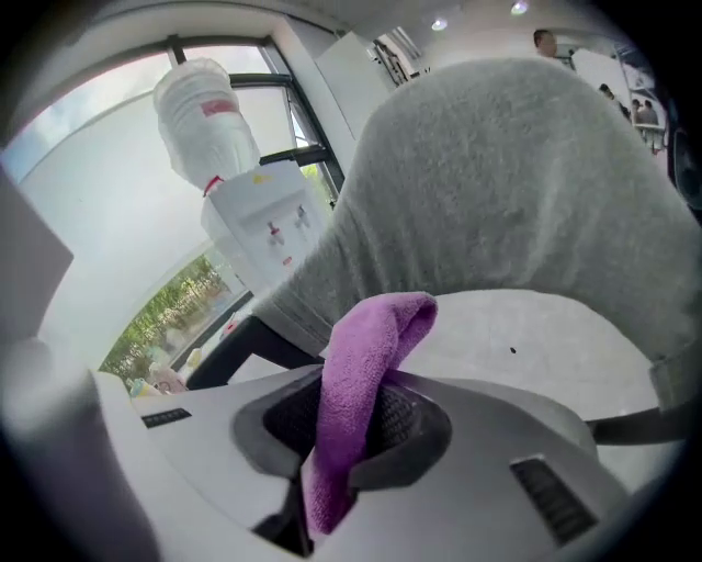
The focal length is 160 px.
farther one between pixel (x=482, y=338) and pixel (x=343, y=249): pixel (x=482, y=338)
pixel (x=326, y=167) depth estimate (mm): 1357
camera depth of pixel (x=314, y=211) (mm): 514
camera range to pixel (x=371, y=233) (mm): 195
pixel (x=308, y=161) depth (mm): 1177
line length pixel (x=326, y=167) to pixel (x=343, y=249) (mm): 1579
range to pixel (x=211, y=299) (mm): 946
